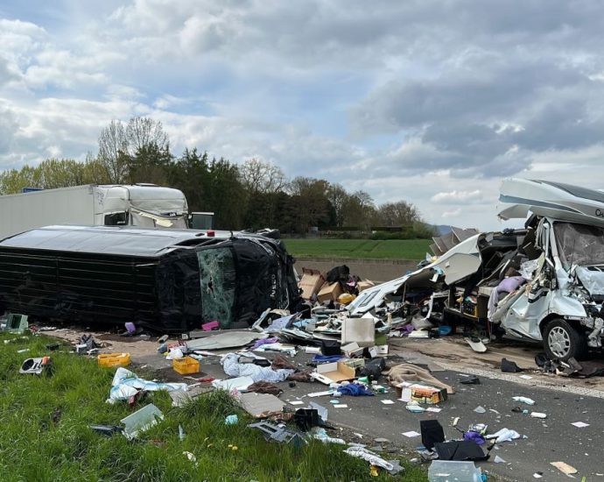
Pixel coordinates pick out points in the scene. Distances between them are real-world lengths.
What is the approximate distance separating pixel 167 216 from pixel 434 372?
426 inches

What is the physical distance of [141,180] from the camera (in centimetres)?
3994

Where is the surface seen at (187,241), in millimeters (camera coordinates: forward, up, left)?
(10383, -8, 2089)

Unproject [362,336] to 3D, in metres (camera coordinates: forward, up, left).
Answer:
(8.23, -1.39, -0.88)

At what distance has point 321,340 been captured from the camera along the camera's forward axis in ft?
28.3

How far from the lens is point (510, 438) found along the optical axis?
463 cm

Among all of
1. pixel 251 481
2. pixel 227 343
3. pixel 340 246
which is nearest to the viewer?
pixel 251 481

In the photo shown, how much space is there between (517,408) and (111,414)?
149 inches

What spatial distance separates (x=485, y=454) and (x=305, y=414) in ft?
4.76

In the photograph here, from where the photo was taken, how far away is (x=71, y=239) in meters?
11.1

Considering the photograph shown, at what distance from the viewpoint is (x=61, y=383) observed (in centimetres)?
610

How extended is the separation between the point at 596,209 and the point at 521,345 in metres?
2.53

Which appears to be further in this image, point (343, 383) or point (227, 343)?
point (227, 343)

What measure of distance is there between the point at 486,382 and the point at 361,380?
1.46m

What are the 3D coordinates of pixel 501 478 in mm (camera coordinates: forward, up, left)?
(3814, -1597, -1338)

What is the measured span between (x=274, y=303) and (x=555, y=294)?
18.0ft

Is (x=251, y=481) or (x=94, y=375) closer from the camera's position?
(x=251, y=481)

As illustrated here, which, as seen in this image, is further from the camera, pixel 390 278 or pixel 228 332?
pixel 390 278

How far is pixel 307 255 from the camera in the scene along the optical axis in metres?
27.9

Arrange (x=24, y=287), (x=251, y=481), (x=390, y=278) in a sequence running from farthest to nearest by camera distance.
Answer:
(x=390, y=278), (x=24, y=287), (x=251, y=481)

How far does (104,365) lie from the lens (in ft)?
22.8

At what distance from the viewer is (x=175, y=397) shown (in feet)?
17.8

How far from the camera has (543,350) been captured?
8.68m
